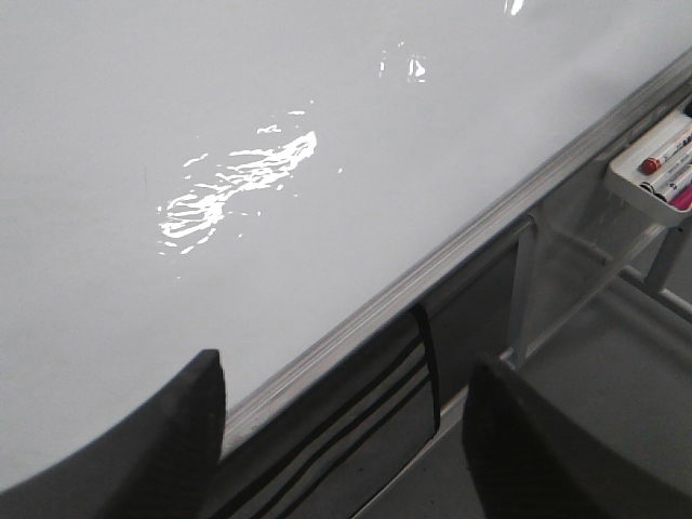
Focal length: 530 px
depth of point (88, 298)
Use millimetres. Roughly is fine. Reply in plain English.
From the look of it, point (88, 298) is 261 mm from the camera.
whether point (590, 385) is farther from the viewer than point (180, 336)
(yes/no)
Yes.
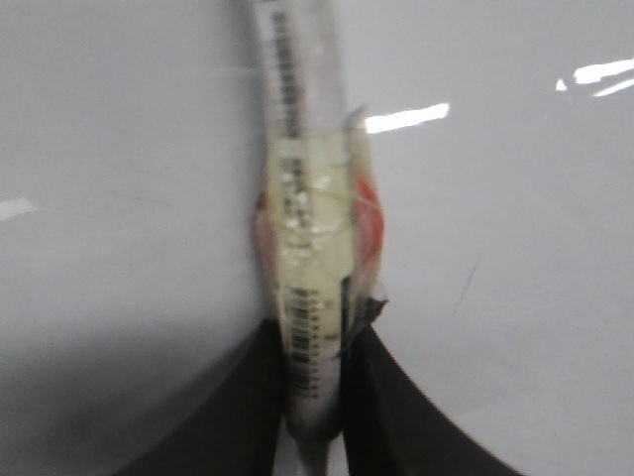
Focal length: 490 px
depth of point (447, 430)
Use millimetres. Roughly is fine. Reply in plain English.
From the look of it, point (447, 430) is 73 mm from the camera.
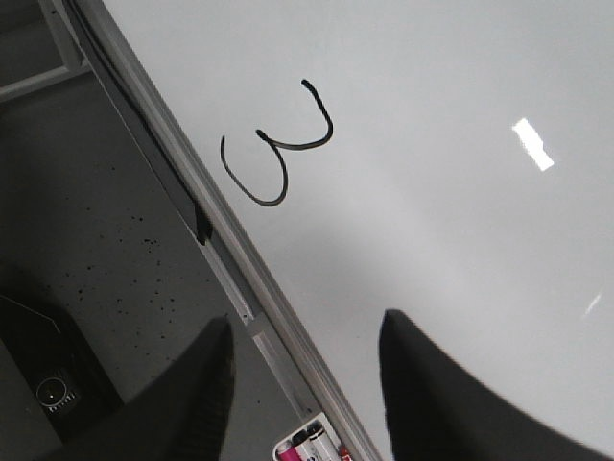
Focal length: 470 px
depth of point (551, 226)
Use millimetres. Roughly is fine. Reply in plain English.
From the look of it, point (551, 226) is 221 mm from the camera.
